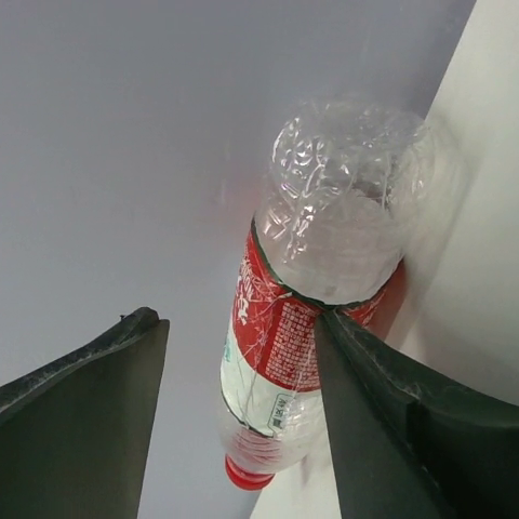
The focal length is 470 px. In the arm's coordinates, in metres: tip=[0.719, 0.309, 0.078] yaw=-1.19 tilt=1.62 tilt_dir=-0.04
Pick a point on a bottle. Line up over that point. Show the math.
Bottle: pixel (324, 238)
Going straight down, the gripper lands at: (255, 317)
Gap right in the picture ~ 0.033 m
Gap up in the picture ~ -0.009 m, after correcting for the viewing angle (in raw pixels, the point is above the landing spot)
Picture right, in the arm's axes = (cos(yaw), sin(yaw)) = (cos(-1.19), sin(-1.19)) = (0.372, -0.928)
Picture up, in the arm's axes = (-sin(yaw), cos(yaw)) = (0.928, 0.372)
Move = gap right * picture right + gap up * picture up = 0.033 * (0.372, -0.928) + (-0.009) * (0.928, 0.372) = (0.004, -0.034) m
Target = tip + move = (0.719, 0.309) + (0.004, -0.034) = (0.723, 0.275) m
Length of the move = sqrt(0.004**2 + (-0.034)**2) = 0.034 m
Lined up to begin with (within 0.02 m)? 0.034 >= 0.02, so no
